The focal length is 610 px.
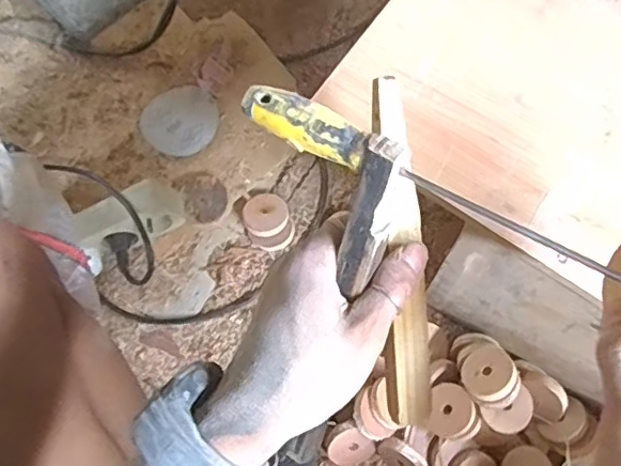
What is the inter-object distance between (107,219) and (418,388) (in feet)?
1.631

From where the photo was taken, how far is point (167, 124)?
2.641ft

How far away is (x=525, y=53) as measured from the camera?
41.7 cm

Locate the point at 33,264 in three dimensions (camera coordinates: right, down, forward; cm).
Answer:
(-20.6, 2.3, 49.5)

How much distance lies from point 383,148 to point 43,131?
666 millimetres

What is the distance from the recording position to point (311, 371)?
11.30 inches

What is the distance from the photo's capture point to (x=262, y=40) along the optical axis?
82.6 cm

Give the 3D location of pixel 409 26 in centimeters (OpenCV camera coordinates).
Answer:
(7.1, -14.8, 42.4)

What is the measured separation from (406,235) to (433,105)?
12.4cm

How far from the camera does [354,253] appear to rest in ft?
0.975

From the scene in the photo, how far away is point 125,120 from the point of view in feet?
2.688

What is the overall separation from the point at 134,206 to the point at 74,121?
213mm

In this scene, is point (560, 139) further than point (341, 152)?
Yes

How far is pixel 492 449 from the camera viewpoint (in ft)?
2.052

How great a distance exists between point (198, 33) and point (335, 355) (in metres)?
0.672

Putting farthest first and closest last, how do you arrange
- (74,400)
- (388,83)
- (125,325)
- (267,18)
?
(267,18) → (125,325) → (74,400) → (388,83)

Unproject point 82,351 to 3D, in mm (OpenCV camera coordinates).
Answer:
(-167, 88, 487)

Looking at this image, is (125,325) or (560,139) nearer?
(560,139)

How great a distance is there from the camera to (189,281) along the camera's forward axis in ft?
2.403

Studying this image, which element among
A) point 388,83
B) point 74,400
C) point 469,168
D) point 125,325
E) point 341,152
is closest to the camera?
point 341,152

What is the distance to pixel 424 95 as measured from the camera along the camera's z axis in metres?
0.409

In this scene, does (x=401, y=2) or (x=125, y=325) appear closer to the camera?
(x=401, y=2)

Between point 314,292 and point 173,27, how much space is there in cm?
65.5
